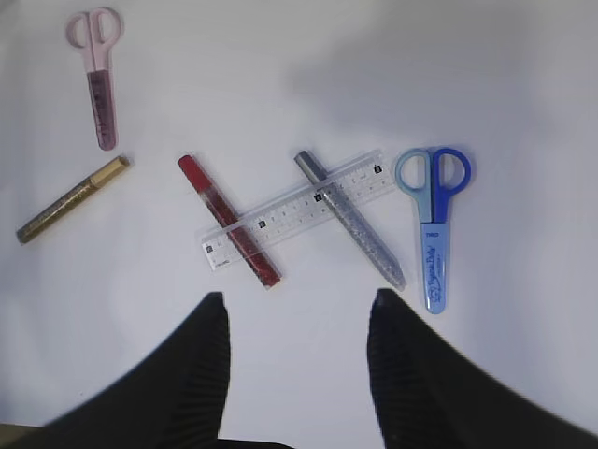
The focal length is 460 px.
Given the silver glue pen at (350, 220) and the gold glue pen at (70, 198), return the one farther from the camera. gold glue pen
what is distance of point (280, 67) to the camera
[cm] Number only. 37.1
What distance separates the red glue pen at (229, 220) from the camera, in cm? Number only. 37.5
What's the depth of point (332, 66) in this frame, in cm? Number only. 36.1
